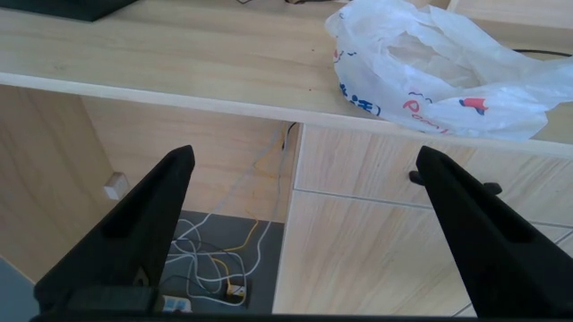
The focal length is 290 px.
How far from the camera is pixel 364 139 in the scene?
395 mm

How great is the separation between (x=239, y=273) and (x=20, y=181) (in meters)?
0.79

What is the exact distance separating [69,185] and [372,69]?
3.610ft

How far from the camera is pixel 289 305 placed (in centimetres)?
82.0

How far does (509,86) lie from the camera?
0.31 m

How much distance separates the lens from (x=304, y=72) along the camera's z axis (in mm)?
453

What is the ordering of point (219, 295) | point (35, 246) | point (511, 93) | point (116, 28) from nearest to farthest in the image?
point (511, 93) < point (116, 28) < point (35, 246) < point (219, 295)

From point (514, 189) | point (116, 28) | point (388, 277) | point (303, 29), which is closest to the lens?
point (514, 189)

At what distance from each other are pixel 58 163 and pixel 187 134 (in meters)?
0.41

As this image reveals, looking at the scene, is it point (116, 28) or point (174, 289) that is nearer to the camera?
point (116, 28)

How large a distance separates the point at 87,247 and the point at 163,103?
0.34 metres

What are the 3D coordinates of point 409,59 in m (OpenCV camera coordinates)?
(0.203, -0.179, 0.498)

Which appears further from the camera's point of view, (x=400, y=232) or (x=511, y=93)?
(x=400, y=232)

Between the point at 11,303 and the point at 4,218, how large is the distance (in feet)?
1.69

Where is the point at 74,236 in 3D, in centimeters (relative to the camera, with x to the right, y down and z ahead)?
(-80.1, 26.5, 108.4)

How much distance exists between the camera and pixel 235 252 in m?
1.26

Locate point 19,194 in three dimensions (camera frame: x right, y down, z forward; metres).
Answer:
(-0.779, 0.084, 0.835)

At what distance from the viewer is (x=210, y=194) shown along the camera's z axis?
1.28m

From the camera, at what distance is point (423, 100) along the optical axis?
0.32 metres

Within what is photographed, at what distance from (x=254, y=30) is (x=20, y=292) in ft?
4.31

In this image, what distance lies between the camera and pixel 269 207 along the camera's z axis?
1.30 meters

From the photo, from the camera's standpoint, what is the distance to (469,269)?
0.10 meters
